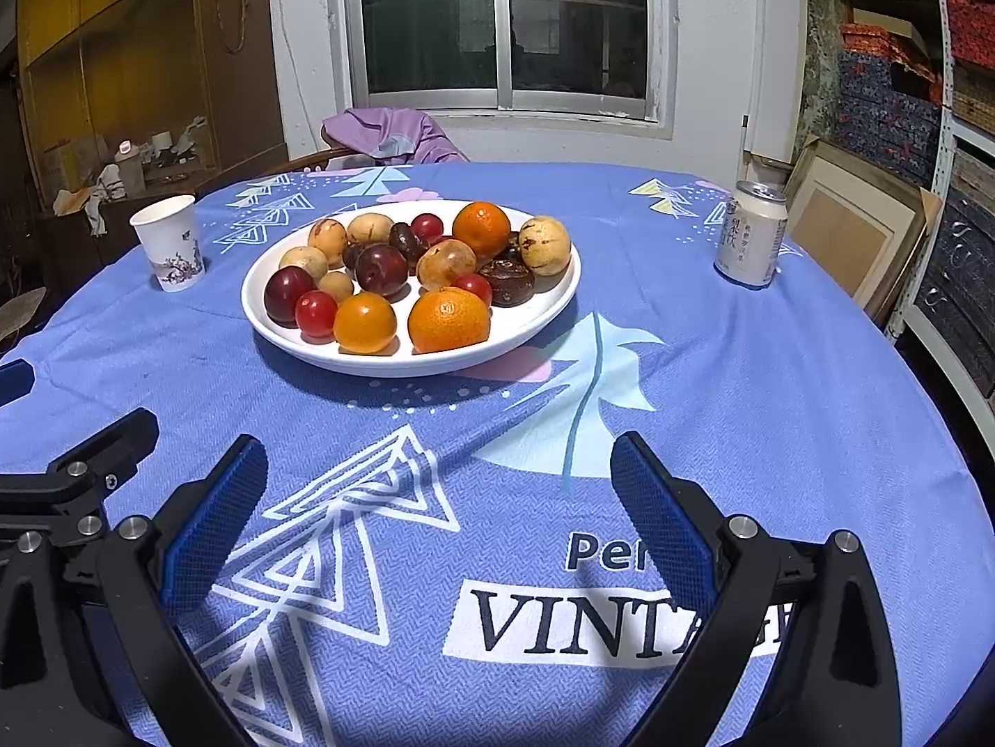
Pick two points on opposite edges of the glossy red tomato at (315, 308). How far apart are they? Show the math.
True size ≈ 3.2 cm
Edges: (310, 337), (319, 289)
Apparent size = √((319 − 310)² + (337 − 289)²) = 49 px
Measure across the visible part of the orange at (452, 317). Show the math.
True size ≈ 4.6 cm
Edges: (407, 327), (487, 310)
Apparent size = √((487 − 407)² + (327 − 310)²) = 82 px
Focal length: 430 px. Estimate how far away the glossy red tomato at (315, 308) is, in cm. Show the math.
Distance = focal length × true size ÷ apparent size = 430 × 3.2 ÷ 49 = 28.1 cm
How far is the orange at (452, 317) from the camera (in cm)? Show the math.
Distance = focal length × true size ÷ apparent size = 430 × 4.6 ÷ 82 = 24.1 cm
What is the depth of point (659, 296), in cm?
32.4
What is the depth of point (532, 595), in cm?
14.3
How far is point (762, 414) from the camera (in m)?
0.20
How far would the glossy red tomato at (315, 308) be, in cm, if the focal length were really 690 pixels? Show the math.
Distance = focal length × true size ÷ apparent size = 690 × 3.2 ÷ 49 = 45.1 cm
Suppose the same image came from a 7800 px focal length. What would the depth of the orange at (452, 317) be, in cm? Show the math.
Distance = focal length × true size ÷ apparent size = 7800 × 4.6 ÷ 82 = 437.6 cm
